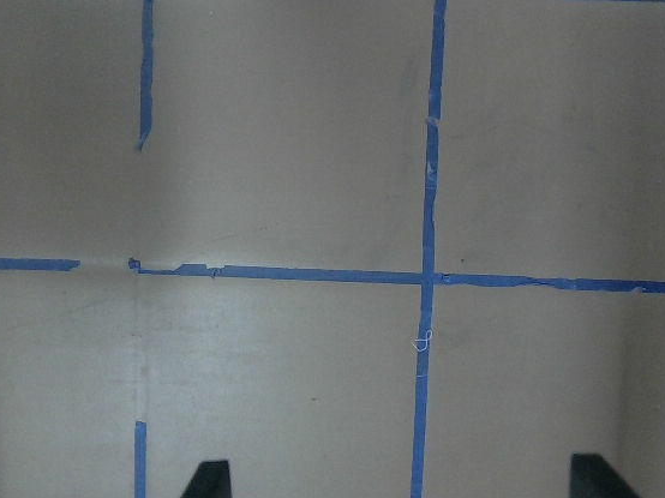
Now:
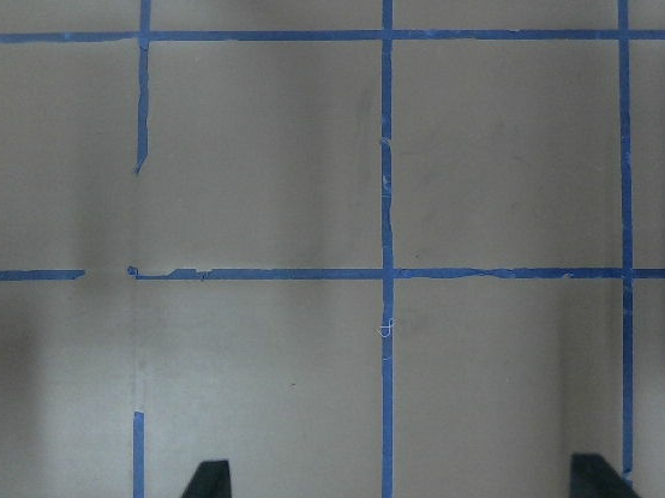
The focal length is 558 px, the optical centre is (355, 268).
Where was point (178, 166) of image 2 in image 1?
[187, 143]
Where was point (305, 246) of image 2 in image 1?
[333, 243]
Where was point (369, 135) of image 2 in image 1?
[413, 113]
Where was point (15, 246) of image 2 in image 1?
[0, 230]
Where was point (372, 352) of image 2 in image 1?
[405, 367]
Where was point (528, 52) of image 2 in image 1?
[613, 17]
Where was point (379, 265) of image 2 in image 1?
[418, 269]
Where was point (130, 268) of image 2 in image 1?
[131, 260]
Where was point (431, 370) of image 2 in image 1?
[472, 390]
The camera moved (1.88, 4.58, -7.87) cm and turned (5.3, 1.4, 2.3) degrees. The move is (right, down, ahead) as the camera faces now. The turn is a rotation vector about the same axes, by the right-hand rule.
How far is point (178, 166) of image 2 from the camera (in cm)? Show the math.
Same point in image 1: (187, 143)
Lens distortion: small
Without the rotation = (187, 143) rotated by (-5.3, -1.4, -2.3) degrees = (171, 203)
Disparity in y = 203 - 166 = 37 px
Pixels from centre = 203 - 268 = -65 px
Depth = (focal length * move down - pixels from centre * move ahead) / disparity = (558 * 4.58 - (-65) * (-7.87)) / 37 = (2555.64 - 511.55) / 37 = 2044.09 / 37 = 55.2 cm
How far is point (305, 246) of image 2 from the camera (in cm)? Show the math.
Same point in image 1: (333, 243)
Lens distortion: small
Without the rotation = (333, 243) rotated by (-5.3, -1.4, -2.3) degrees = (319, 296)
Disparity in y = 296 - 246 = 50 px
Pixels from centre = 296 - 268 = 28 px
Depth = (focal length * move down - pixels from centre * move ahead) / disparity = (558 * 4.58 - 28 * (-7.87)) / 50 = (2555.64 - (-220.36)) / 50 = 2776 / 50 = 55.5 cm
